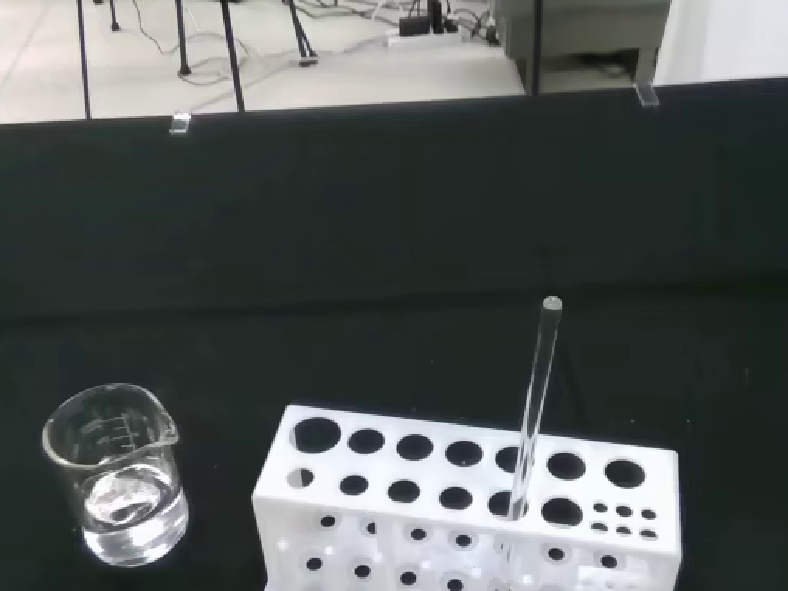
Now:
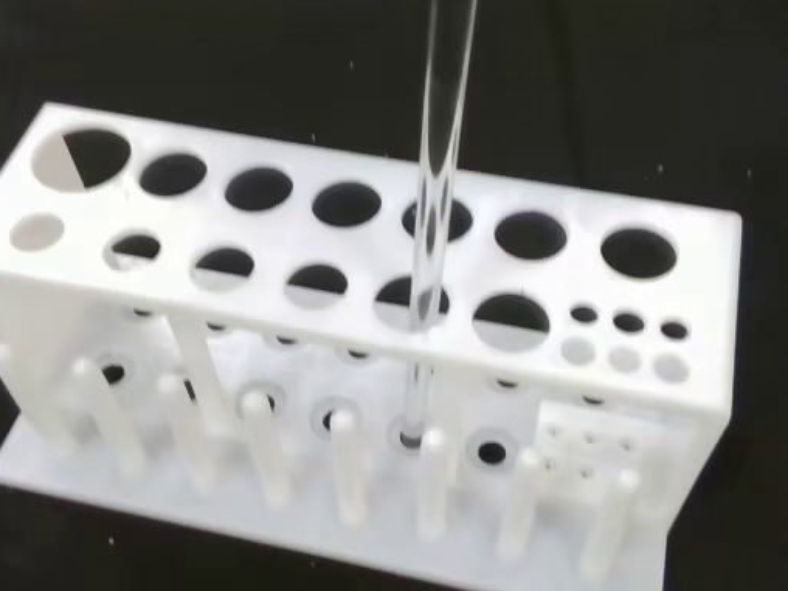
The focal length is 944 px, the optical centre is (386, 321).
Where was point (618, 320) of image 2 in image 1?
[618, 509]
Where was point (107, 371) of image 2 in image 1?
[310, 563]
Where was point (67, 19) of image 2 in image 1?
[245, 342]
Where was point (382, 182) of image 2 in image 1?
[481, 440]
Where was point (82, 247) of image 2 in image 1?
[326, 484]
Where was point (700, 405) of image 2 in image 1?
[665, 552]
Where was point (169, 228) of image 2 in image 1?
[370, 471]
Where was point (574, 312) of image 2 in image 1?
[595, 506]
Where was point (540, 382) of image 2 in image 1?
[582, 544]
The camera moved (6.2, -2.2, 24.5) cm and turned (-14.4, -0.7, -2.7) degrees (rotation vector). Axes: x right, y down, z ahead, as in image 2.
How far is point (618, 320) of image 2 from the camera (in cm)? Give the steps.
Same point in image 1: (618, 509)
Lens distortion: small
Corrected for the turn = (618, 509) rotated by (14.4, 0.7, 2.7) degrees = (622, 280)
Parallax in y = 280 - 320 = -40 px
Pixels from centre = 280 - 321 = -41 px
Depth = (focal length * move down - pixels from centre * move ahead) / parallax = (944 * (-2.2) - (-41) * 24.5) / (-40) = (-2076.8 - (-1004.5)) / (-40) = -1072.3 / (-40) = 26.8 cm
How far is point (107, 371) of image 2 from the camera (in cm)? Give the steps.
Same point in image 1: (310, 563)
Lens distortion: small
Corrected for the turn = (310, 563) rotated by (14.4, 0.7, 2.7) degrees = (318, 317)
Parallax in x = 318 - 107 = 211 px
Pixels from centre = 318 - 386 = -68 px
Depth = (focal length * move right - pixels from centre * move ahead) / parallax = (944 * 6.2 - (-68) * 24.5) / 211 = (5852.8 - (-1666)) / 211 = 7518.8 / 211 = 35.6 cm
